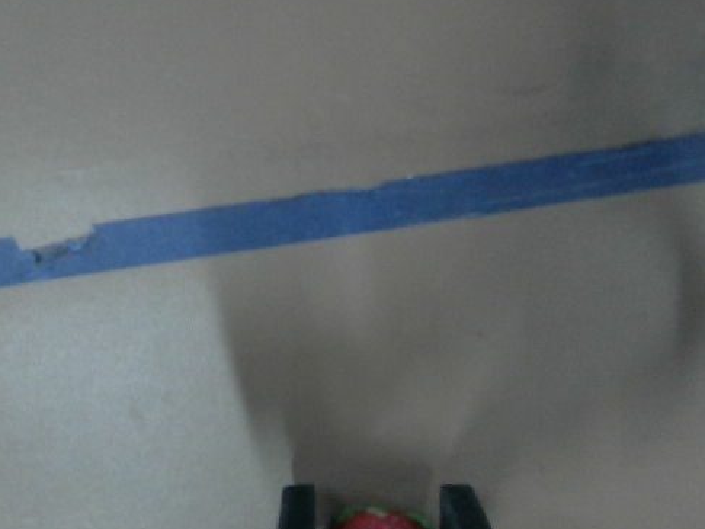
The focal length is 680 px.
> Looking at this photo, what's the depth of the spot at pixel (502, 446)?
Looks like 15.6 centimetres.
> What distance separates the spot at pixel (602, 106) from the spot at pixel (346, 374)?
Around 7.6 centimetres, point to point.
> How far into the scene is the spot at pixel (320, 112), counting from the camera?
About 13.4 centimetres.
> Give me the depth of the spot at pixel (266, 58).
Depth: 13.0 centimetres.
